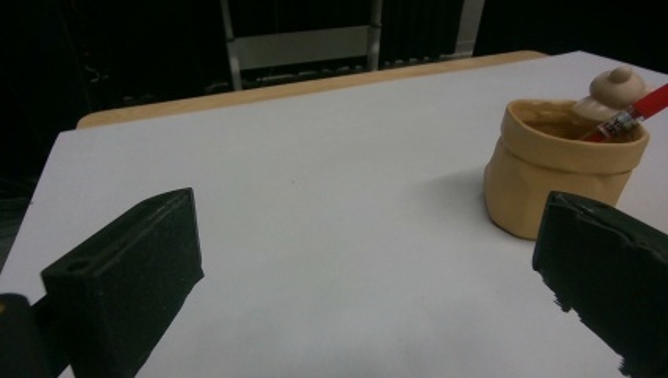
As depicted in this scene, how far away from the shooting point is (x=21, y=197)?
1159mm

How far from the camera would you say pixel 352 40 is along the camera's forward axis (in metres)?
1.763

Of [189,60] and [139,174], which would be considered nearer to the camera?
[139,174]

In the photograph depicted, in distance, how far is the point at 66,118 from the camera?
1159 mm

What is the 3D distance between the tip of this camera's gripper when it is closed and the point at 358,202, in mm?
158

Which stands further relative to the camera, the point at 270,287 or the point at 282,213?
the point at 282,213

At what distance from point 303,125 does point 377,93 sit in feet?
0.417

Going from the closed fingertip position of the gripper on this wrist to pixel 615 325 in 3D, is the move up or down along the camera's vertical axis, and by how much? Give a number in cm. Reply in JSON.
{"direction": "down", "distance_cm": 2.0}

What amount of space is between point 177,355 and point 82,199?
0.579 feet

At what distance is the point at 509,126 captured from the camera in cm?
21.3

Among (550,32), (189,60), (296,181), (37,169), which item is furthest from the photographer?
(189,60)

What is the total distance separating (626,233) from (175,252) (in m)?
0.095

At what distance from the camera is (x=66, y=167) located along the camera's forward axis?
1.020ft

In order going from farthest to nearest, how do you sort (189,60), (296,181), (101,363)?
(189,60) > (296,181) > (101,363)

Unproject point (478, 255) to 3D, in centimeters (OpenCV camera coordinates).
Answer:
(9.6, 4.4, 22.6)

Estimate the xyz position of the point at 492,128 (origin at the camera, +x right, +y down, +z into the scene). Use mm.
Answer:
(173, -67, 372)

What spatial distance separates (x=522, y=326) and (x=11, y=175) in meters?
1.547

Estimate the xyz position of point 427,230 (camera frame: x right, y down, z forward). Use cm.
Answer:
(6.7, 3.0, 24.5)

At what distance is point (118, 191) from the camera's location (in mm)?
283

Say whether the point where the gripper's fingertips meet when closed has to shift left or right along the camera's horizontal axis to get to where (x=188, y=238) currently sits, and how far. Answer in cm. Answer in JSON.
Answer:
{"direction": "left", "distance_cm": 4.6}

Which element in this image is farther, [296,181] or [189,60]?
[189,60]

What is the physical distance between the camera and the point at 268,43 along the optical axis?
165.5 cm

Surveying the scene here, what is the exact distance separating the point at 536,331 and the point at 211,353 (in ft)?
0.566

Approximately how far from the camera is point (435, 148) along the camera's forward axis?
336mm

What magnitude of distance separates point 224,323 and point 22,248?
0.163m

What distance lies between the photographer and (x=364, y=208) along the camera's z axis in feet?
0.870

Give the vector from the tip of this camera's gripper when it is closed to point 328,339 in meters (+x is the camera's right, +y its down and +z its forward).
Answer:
(-0.013, 0.072, 0.067)
